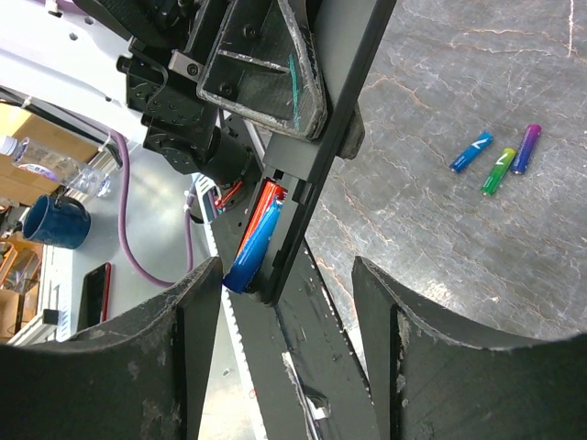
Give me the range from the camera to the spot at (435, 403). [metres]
about 0.067 m
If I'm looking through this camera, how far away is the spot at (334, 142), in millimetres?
about 138 mm
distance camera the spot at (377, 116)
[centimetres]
about 39.9 cm
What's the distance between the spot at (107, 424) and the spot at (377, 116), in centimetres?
about 39.1 cm
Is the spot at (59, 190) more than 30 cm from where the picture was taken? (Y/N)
Y
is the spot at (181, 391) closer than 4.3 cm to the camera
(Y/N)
N
